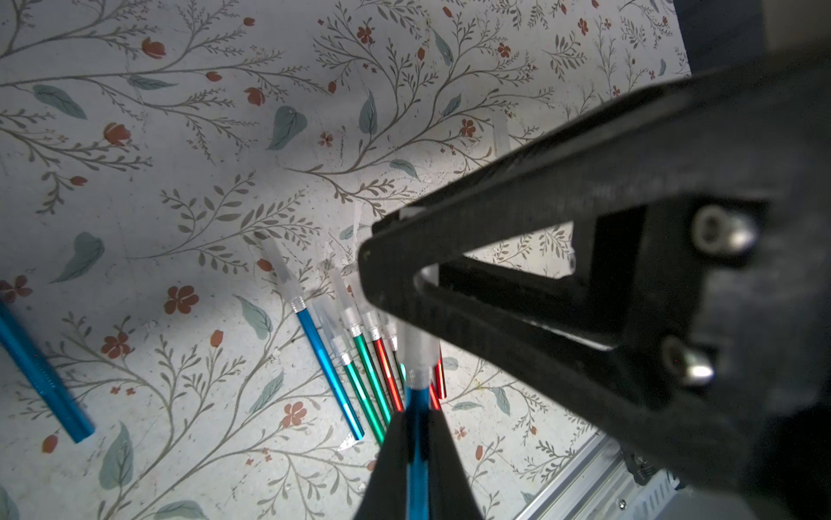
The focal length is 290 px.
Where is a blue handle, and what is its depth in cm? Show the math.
Position in the image: (304, 316)
Opposite edges: (301, 310), (360, 439)
Size in pixels = √((360 - 301)² + (439 - 310)²) = 142 px
Actual size ≈ 9.3 cm
Depth = focal length · actual size / size in pixels = 290 · 9.3 / 142 = 19.0 cm
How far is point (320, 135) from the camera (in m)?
0.208
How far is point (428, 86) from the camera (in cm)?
24.5
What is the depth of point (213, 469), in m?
0.173
